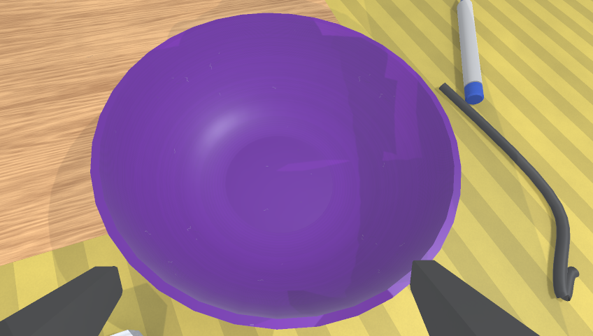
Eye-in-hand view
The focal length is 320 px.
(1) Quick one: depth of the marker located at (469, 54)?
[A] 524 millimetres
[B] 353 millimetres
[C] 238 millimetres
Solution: [C] 238 millimetres
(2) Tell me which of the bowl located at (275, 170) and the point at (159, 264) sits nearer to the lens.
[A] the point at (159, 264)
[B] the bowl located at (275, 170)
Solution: [A] the point at (159, 264)
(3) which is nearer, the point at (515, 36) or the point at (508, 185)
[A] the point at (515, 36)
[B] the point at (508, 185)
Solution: [B] the point at (508, 185)
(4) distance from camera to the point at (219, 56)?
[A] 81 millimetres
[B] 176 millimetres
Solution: [B] 176 millimetres
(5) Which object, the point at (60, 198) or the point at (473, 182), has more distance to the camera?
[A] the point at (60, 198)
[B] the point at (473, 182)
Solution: [B] the point at (473, 182)
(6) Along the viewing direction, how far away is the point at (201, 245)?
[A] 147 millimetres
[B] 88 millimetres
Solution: [A] 147 millimetres
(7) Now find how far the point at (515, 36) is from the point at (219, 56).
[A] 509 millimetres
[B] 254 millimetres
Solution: [B] 254 millimetres
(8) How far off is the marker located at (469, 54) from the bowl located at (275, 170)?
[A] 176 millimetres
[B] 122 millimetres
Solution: [A] 176 millimetres
